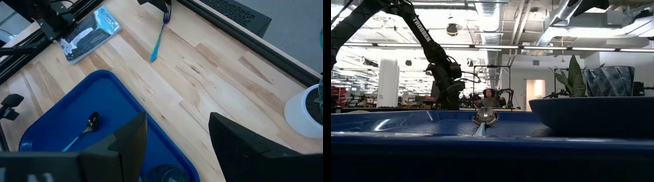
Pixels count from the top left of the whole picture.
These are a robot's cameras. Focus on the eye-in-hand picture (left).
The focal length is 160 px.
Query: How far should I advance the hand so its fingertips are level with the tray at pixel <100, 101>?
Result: 0.358 metres
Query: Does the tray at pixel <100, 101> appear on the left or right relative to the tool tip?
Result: left
